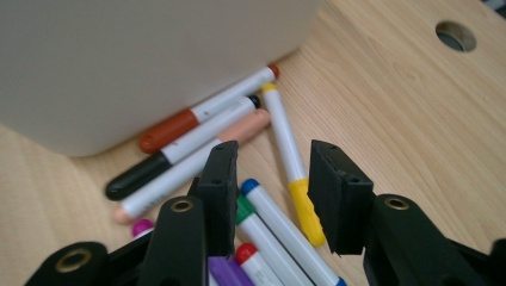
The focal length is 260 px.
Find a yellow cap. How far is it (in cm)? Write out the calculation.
Pixel: (297, 187)
Endpoints: (297, 180), (316, 246)
Size in the image = √((316 - 297)² + (246 - 180)²) = 69 px
Actual size ≈ 4.7 cm
Depth = focal length · actual size / size in the image = 260 · 4.7 / 69 = 17.7 cm
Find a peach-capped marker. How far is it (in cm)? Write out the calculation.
Pixel: (156, 190)
Endpoints: (114, 219), (268, 114)
Size in the image = √((268 - 114)² + (219 - 114)²) = 186 px
Actual size ≈ 13.3 cm
Depth = focal length · actual size / size in the image = 260 · 13.3 / 186 = 18.6 cm
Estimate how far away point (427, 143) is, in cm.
23.5
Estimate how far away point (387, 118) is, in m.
0.241
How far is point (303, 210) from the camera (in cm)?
18.4
